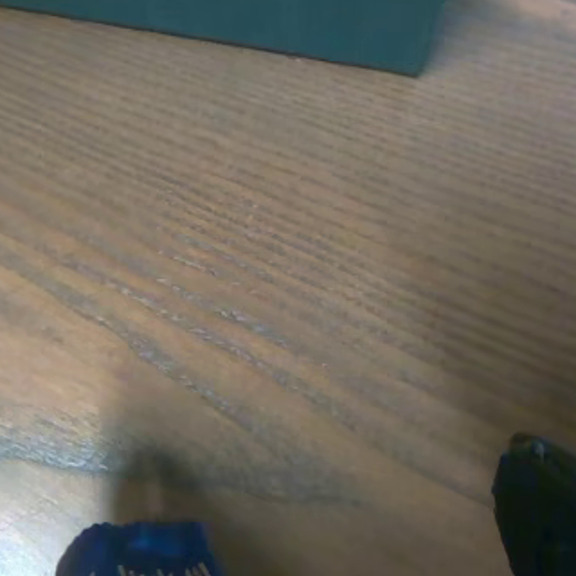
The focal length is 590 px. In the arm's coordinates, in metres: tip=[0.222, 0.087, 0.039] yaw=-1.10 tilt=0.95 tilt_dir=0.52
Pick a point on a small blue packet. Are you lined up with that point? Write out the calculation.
Small blue packet: at (144, 557)
Going straight down, the gripper lands at: (223, 519)
Error right in the picture: about -0.016 m
Error up in the picture: about -0.009 m
Picture right, in the arm's axes = (cos(yaw), sin(yaw)) = (cos(-1.10), sin(-1.10)) = (0.454, -0.891)
Picture up, in the arm's axes = (-sin(yaw), cos(yaw)) = (0.891, 0.454)
Move = error right * picture right + error up * picture up = -0.016 * (0.454, -0.891) + (-0.009) * (0.891, 0.454) = (-0.015, 0.010) m
New position = tip + move = (0.222, 0.087) + (-0.015, 0.010) = (0.207, 0.097) m
Distance to move = sqrt((-0.015)^2 + 0.010^2) = 0.018 m
Lined up (within 0.02 m)? 0.018 < 0.02, so yes
